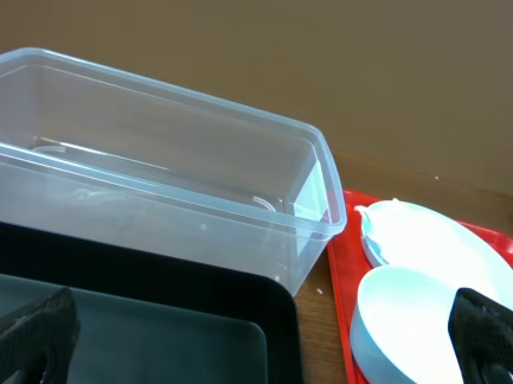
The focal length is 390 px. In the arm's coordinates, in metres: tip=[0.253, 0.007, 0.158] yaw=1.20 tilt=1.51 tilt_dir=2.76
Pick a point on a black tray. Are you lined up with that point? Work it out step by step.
Black tray: at (191, 322)
Where the gripper would land if it went straight down: below the image
Gap right in the image ~ -0.006 m
Gap up in the image ~ 0.123 m
Image right, in the arm's axes = (cos(yaw), sin(yaw)) = (cos(1.20), sin(1.20)) = (0.362, 0.932)
Image up, in the arm's axes = (-sin(yaw), cos(yaw)) = (-0.932, 0.362)
Move = gap right * image right + gap up * image up = -0.006 * (0.362, 0.932) + 0.123 * (-0.932, 0.362) = (-0.117, 0.039) m
New position = tip + move = (0.253, 0.007) + (-0.117, 0.039) = (0.136, 0.046) m
Distance to move = sqrt((-0.117)**2 + 0.039**2) = 0.123 m
Lined up (within 0.02 m)? 0.123 >= 0.02, so no
